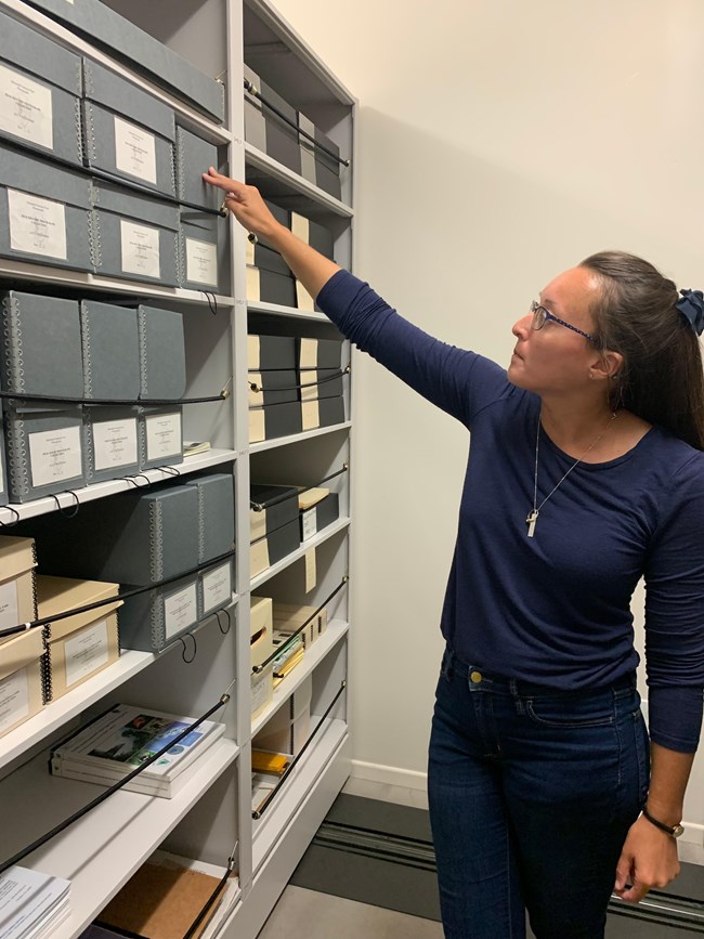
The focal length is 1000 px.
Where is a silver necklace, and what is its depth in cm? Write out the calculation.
Position in the image: (559, 483)
Edges: (525, 520), (614, 411)
Apparent span = sqrt((614 - 525)^2 + (520 - 411)^2) = 141 px
True span: about 20.7 cm
Depth = focal length * true span / apparent span = 1000 * 20.7 / 141 = 146.8 cm
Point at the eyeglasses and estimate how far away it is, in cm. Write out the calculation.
Position in the image: (547, 315)
Edges: (531, 311), (598, 341)
Apparent span = sqrt((598 - 531)^2 + (341 - 311)^2) = 73 px
True span: about 10.7 cm
Depth = focal length * true span / apparent span = 1000 * 10.7 / 73 = 146.6 cm
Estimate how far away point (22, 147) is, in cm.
127.6
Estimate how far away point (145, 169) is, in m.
1.493
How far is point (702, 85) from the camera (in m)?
2.104
